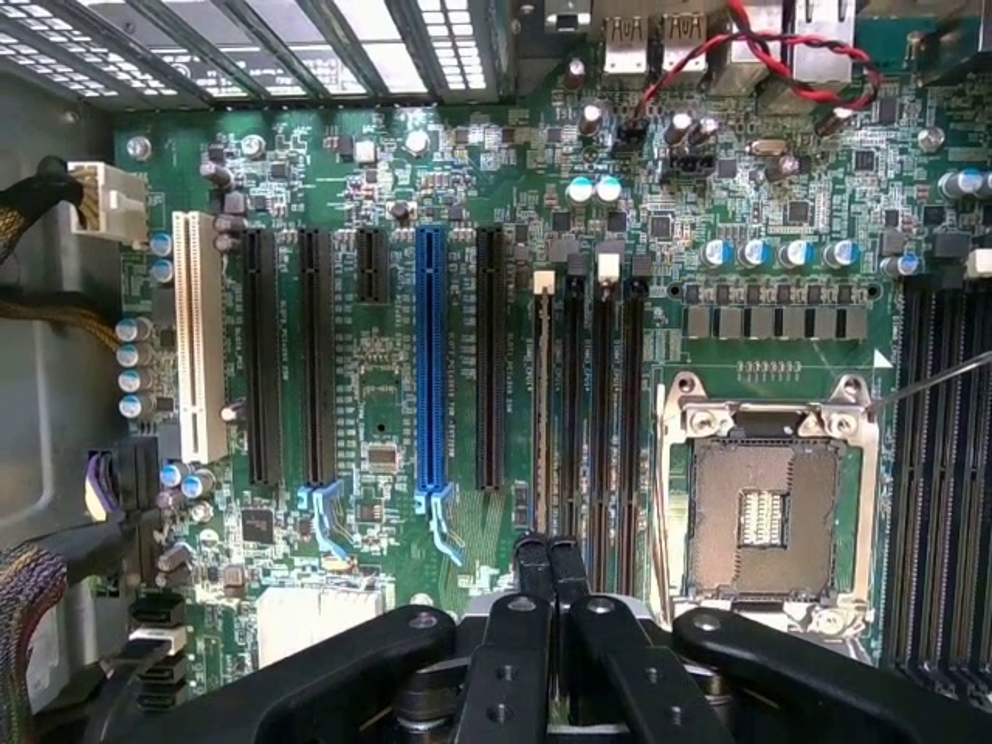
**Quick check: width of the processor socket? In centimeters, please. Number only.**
4.8

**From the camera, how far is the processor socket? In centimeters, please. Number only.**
21.2

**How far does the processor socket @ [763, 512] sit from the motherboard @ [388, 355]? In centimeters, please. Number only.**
14.3

